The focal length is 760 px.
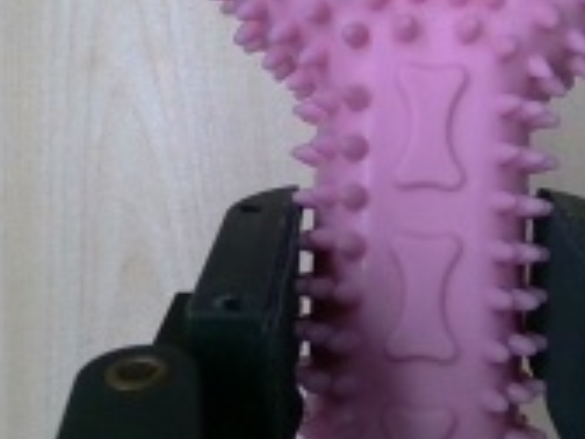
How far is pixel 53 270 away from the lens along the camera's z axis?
0.198 m

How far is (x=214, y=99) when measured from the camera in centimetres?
19.3

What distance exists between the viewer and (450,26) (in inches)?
3.09

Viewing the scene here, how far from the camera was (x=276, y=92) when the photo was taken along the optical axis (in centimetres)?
18.9

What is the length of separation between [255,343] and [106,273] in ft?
0.440

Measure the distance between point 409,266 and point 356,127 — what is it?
0.61 inches

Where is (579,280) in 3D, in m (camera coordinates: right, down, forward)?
(0.029, 0.006, 0.075)

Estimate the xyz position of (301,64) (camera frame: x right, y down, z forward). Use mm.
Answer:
(1, -17, 82)

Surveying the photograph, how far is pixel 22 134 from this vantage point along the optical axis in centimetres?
20.4

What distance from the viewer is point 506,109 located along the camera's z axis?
0.250ft

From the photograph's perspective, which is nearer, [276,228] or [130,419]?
[130,419]

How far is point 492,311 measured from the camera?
0.248 feet

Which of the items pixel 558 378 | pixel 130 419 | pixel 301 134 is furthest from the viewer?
pixel 301 134

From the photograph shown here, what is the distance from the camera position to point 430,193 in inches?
3.02

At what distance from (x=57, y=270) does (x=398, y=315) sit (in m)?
0.140

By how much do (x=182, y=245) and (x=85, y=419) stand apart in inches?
5.17

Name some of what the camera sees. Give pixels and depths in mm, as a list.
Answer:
- pink spiky bone-shaped toy [423, 175]: 77 mm

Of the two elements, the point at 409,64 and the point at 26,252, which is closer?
the point at 409,64
